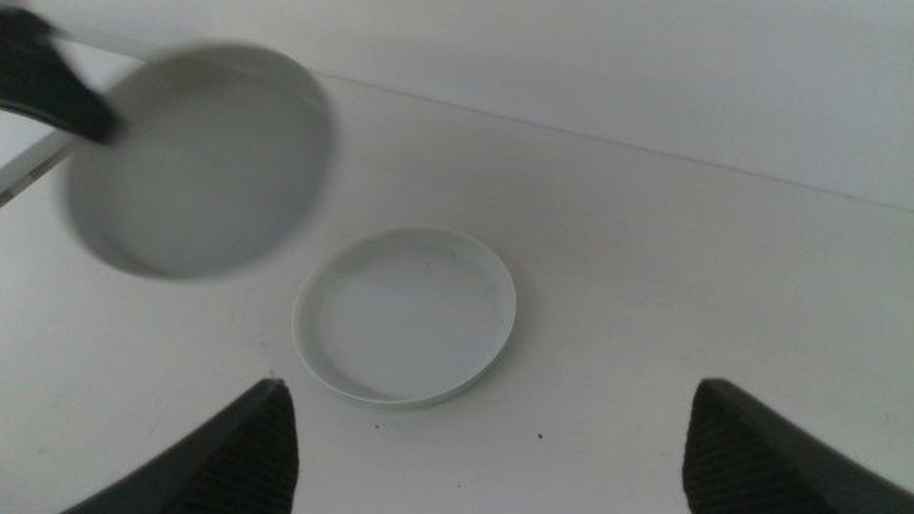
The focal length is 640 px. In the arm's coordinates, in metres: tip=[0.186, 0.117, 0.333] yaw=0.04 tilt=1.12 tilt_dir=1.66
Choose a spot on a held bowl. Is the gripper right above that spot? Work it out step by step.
Held bowl: pixel (193, 159)
Going straight down, the gripper lands: below the picture
Error right in the picture ≈ -0.198 m
Error up in the picture ≈ 0.284 m
Picture right, in the arm's axes = (cos(yaw), sin(yaw)) = (cos(0.04), sin(0.04)) = (0.999, 0.040)
Picture up, in the arm's axes = (-sin(yaw), cos(yaw)) = (-0.040, 0.999)
Move = error right × picture right + error up × picture up = -0.198 × (0.999, 0.040) + 0.284 × (-0.040, 0.999) = (-0.209, 0.276) m
Target = tip + move = (0.186, 0.117) + (-0.209, 0.276) = (-0.023, 0.393) m
Distance to move = √((-0.209)² + 0.276²) = 0.346 m
Lined up (within 0.02 m)? 0.346 ≥ 0.02, so no
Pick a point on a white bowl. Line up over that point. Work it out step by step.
White bowl: pixel (407, 314)
Going straight down, the gripper lands: below the picture
Error right in the picture ≈ -0.081 m
Error up in the picture ≈ 0.285 m
Picture right, in the arm's axes = (cos(yaw), sin(yaw)) = (cos(0.04), sin(0.04)) = (0.999, 0.040)
Picture up, in the arm's axes = (-sin(yaw), cos(yaw)) = (-0.040, 0.999)
Move = error right × picture right + error up × picture up = -0.081 × (0.999, 0.040) + 0.285 × (-0.040, 0.999) = (-0.092, 0.281) m
Target = tip + move = (0.186, 0.117) + (-0.092, 0.281) = (0.094, 0.398) m
Distance to move = √((-0.092)² + 0.281²) = 0.296 m
Lined up already (within 0.02 m)? 0.296 ≥ 0.02, so no
